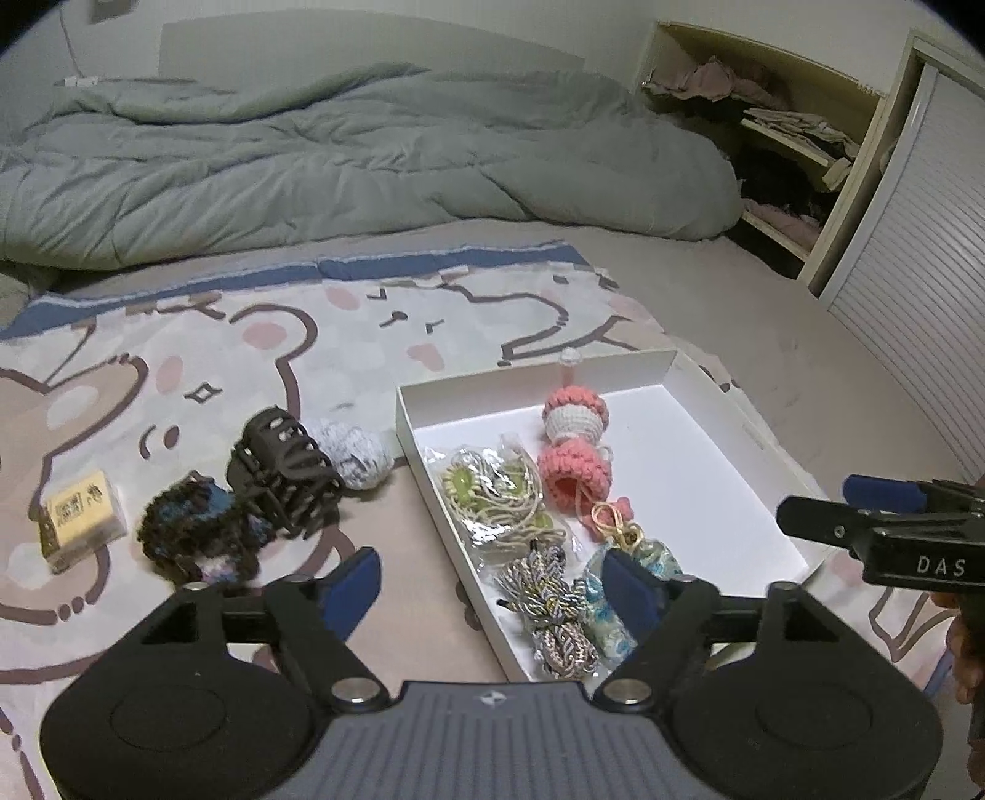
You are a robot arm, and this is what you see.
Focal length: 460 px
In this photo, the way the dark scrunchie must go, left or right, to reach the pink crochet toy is right.
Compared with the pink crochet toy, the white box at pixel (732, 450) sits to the right in the photo.
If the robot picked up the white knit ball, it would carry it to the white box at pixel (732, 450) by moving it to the right in the frame.
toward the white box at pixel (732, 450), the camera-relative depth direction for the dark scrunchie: farther
